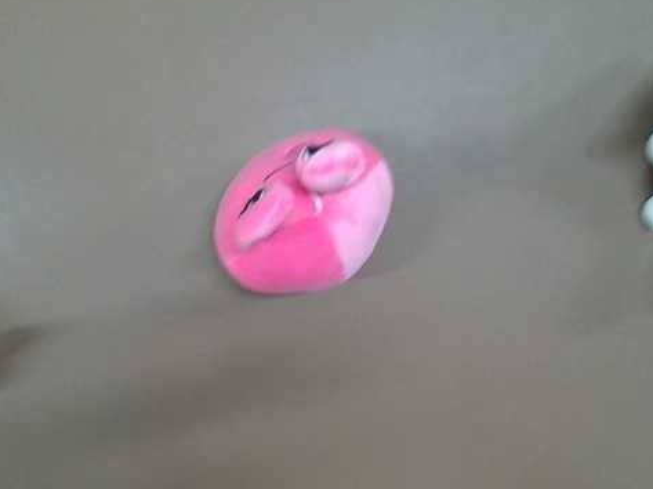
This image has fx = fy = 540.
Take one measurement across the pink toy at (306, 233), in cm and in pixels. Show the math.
Actual span ≈ 14.5 cm
Edges: (291, 137), (316, 288)
Apparent span = √((316 - 291)² + (288 - 137)²) = 153 px
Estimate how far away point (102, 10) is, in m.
0.56
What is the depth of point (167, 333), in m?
0.64
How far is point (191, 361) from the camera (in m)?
0.65
